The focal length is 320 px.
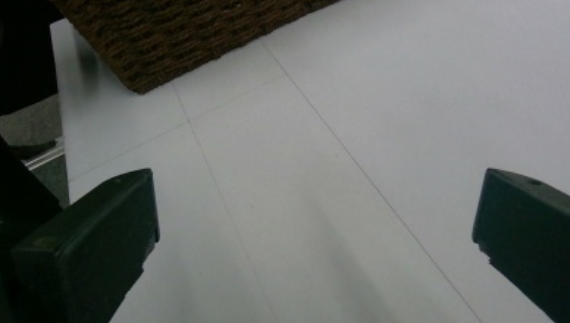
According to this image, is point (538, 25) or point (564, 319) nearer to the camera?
point (564, 319)

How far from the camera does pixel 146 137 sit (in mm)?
261

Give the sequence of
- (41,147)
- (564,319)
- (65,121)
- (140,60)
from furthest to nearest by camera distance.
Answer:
(41,147) → (65,121) → (140,60) → (564,319)

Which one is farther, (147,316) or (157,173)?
(157,173)

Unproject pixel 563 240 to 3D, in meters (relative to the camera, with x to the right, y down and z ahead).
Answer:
(0.058, 0.016, 0.066)

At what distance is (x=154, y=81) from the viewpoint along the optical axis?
0.284m

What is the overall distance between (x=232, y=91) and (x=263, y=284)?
6.28 inches

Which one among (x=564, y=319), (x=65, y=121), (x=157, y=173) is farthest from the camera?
(x=65, y=121)

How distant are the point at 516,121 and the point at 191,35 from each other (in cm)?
25.3

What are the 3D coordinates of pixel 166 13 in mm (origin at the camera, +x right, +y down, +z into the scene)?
(-93, -116, 249)

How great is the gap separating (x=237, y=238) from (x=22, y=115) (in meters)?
1.573

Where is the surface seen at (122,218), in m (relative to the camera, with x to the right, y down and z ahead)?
(-0.037, 0.013, 0.072)

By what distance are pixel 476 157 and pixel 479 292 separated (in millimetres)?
82

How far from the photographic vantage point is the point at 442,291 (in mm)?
166

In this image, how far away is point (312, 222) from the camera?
0.199 m

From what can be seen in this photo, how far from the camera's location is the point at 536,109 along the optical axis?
20.8cm

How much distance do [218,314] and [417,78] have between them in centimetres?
21.6

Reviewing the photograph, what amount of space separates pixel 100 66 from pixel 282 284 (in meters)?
0.285

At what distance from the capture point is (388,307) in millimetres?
167

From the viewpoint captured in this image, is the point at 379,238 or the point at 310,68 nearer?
the point at 379,238

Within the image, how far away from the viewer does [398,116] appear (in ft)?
0.751

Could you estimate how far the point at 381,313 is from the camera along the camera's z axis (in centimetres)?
16.6

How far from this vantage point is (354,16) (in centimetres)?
29.6
